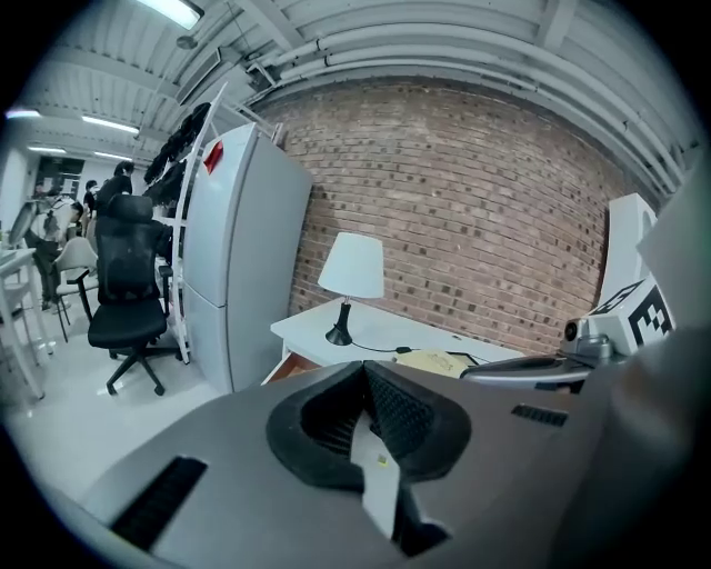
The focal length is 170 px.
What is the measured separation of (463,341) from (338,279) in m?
0.785

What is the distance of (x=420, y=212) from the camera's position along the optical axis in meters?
0.903

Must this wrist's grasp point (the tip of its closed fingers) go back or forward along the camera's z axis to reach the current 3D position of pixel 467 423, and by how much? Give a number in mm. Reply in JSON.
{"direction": "back", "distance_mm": 70}

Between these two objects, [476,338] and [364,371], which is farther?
[476,338]

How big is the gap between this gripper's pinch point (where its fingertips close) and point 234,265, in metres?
0.828

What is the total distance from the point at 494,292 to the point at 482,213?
46.0 cm

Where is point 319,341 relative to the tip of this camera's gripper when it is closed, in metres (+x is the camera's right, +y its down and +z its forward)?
(-0.142, 0.149, 0.430)

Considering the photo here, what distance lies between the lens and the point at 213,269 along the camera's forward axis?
625 millimetres

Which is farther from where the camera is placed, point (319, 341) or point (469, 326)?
point (469, 326)

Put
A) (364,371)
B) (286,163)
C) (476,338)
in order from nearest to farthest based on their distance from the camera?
(364,371)
(286,163)
(476,338)

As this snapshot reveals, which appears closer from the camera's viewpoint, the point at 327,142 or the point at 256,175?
the point at 256,175

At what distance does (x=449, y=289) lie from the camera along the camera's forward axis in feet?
2.946

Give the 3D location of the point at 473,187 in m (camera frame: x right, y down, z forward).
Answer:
(0.666, -0.550, 0.788)

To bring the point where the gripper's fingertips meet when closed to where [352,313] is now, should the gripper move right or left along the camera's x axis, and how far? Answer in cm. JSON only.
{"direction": "left", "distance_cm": 4.1}

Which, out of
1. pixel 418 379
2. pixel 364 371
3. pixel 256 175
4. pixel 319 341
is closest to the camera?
pixel 418 379

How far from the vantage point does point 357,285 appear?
45.4 cm

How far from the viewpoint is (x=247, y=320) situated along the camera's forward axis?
2.725 feet

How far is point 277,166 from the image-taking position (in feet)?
2.322

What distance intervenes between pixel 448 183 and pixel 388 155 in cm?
41.7

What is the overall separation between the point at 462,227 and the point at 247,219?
1118mm

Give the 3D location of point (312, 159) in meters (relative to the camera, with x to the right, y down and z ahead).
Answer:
(-0.347, -0.918, 1.073)

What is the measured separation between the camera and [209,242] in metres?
0.624

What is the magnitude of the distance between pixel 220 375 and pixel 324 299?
0.817 metres

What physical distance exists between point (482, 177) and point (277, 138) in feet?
5.117

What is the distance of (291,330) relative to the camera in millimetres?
557

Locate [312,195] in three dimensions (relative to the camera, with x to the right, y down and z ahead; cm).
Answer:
(-33.1, -62.1, 110.0)

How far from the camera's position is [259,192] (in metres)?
0.679
